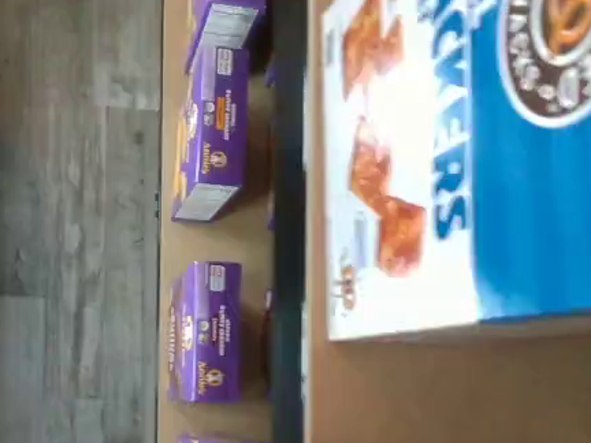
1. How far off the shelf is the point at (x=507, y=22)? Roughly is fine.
151 mm
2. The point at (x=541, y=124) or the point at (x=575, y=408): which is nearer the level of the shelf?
the point at (x=575, y=408)
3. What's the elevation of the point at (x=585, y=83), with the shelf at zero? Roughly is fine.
181 mm
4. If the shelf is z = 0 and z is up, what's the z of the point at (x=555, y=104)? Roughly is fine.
169 mm
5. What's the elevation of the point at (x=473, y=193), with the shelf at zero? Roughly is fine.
133 mm
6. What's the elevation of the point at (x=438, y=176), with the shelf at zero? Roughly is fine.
112 mm
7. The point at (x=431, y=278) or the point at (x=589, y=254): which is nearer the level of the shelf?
the point at (x=431, y=278)
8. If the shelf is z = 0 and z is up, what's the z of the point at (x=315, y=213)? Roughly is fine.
0 mm
